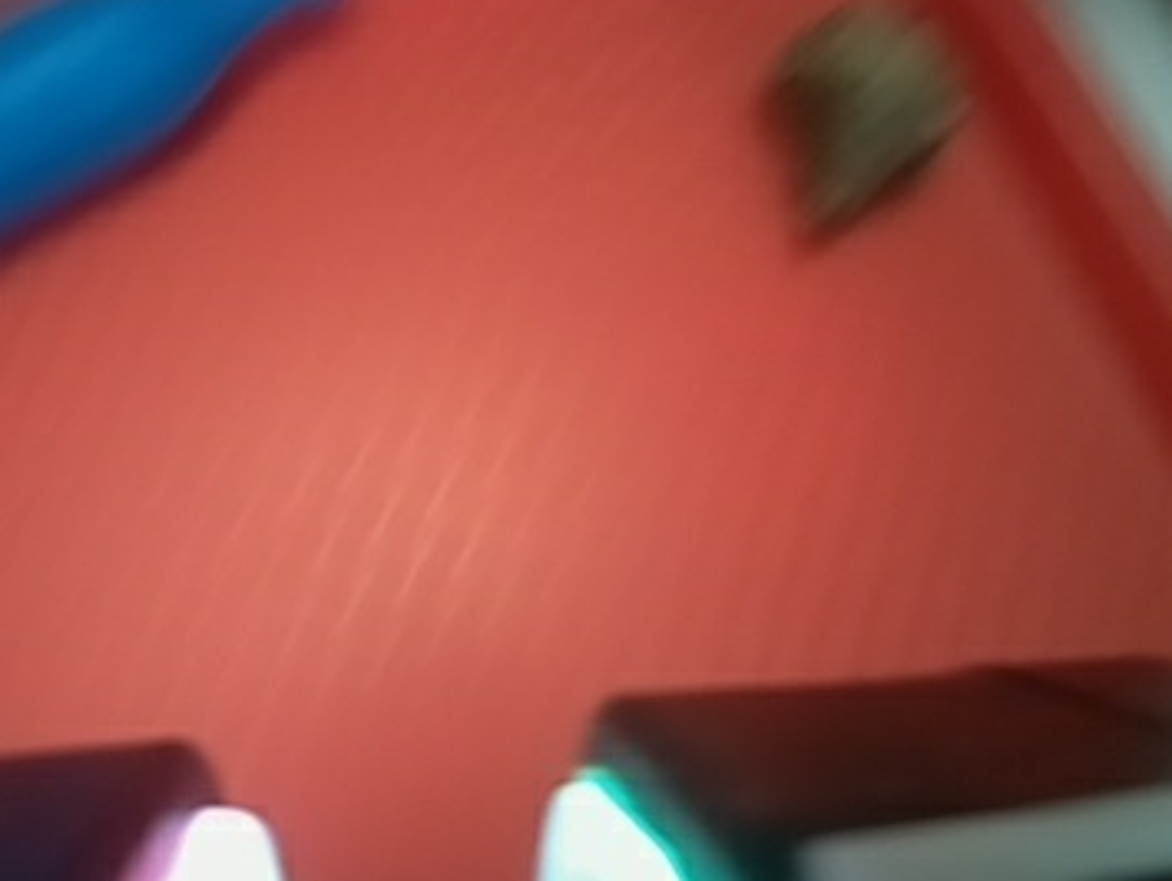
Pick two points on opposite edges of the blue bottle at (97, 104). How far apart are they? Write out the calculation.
Physical size: about 3.2 cm
Opposite edges: (45, 8), (132, 168)
Size in pixels = sqrt((132 - 45)^2 + (168 - 8)^2) = 182 px
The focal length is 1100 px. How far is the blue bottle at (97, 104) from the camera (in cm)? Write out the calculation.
Depth = focal length * physical size / size in pixels = 1100 * 3.2 / 182 = 19.3 cm
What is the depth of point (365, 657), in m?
0.199
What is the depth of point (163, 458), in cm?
20.7
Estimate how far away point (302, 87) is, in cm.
22.0
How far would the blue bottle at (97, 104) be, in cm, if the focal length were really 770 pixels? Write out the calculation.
Depth = focal length * physical size / size in pixels = 770 * 3.2 / 182 = 13.5 cm
